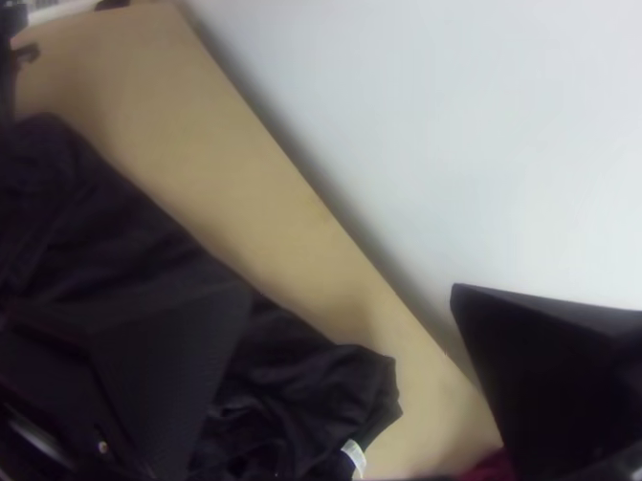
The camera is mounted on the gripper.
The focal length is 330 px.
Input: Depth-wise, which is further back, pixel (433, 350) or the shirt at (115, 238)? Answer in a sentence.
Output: Pixel (433, 350) sits farther back.
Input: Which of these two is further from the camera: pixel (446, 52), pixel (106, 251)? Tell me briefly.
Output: Probably pixel (446, 52).
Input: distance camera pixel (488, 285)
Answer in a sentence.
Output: It's 45.9 cm away.
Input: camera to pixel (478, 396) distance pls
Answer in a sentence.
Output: I'd estimate 39.9 cm.
